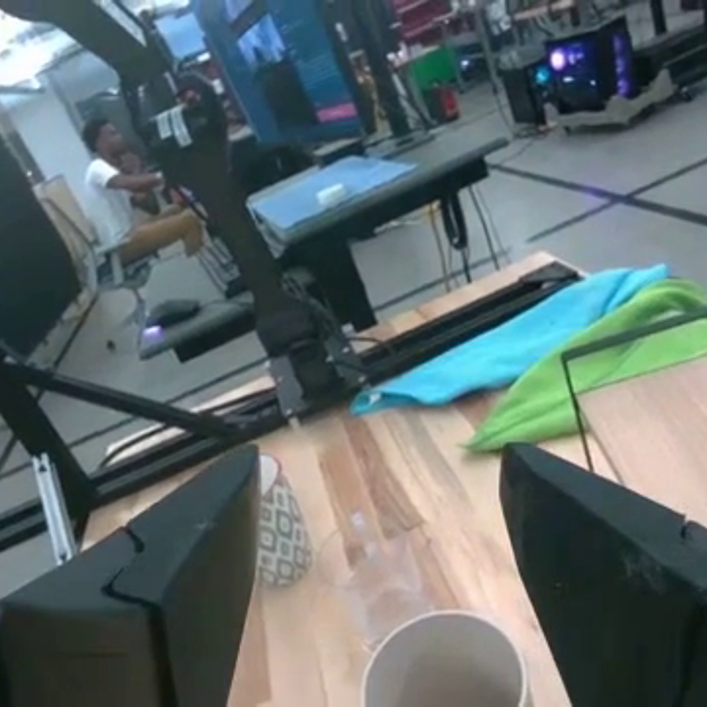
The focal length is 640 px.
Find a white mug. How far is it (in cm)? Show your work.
Position in the image: (446, 664)
Edges: (372, 658), (521, 658)
Apparent span = 521 - 372 = 149 px
Actual span ~ 7.9 cm
Distance = focal length * actual span / apparent span = 640 * 7.9 / 149 = 33.9 cm
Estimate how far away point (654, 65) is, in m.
4.485
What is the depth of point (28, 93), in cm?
481.0
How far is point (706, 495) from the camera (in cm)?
32.7
